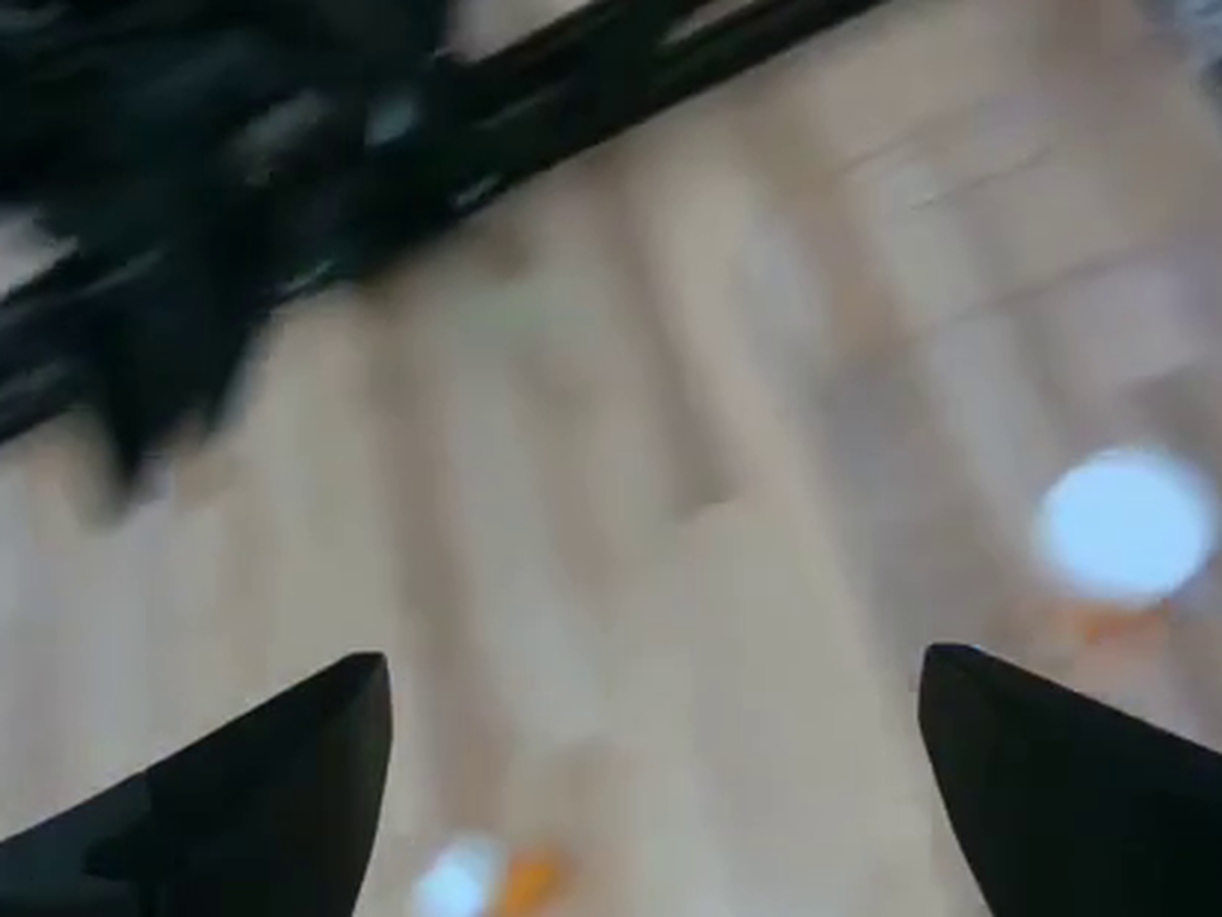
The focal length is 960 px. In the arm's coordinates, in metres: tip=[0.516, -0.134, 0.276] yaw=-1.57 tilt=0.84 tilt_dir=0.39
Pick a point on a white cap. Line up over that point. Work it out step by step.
White cap: pixel (1128, 528)
Going straight down, the gripper lands at: (893, 858)
Error right in the picture ≈ 0.085 m
Error up in the picture ≈ 0.086 m
Picture right, in the arm's axes = (cos(yaw), sin(yaw)) = (cos(-1.57), sin(-1.57)) = (0.001, -1.000)
Picture up, in the arm's axes = (-sin(yaw), cos(yaw)) = (1.000, 0.001)
Move = error right · picture right + error up · picture up = 0.085 · (0.001, -1.000) + 0.086 · (1.000, 0.001) = (0.086, -0.085) m
Target = tip + move = (0.516, -0.134) + (0.086, -0.085) = (0.602, -0.219) m
Length of the move = √(0.086² + (-0.085)²) = 0.121 m
Lined up before the move (within 0.02 m)? 0.121 ≥ 0.02, so no
